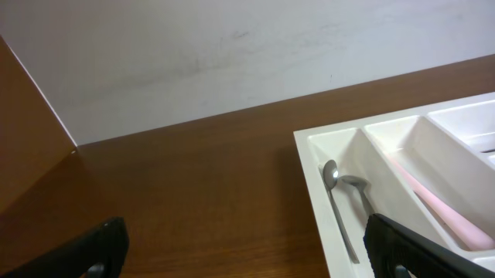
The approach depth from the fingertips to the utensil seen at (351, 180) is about 20 cm.
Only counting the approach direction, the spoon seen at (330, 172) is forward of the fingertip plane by 20 cm.
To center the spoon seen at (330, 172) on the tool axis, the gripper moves 11 cm right and 11 cm down.
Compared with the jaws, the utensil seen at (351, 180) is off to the right.
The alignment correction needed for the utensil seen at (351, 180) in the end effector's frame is 13 cm right and 12 cm down.
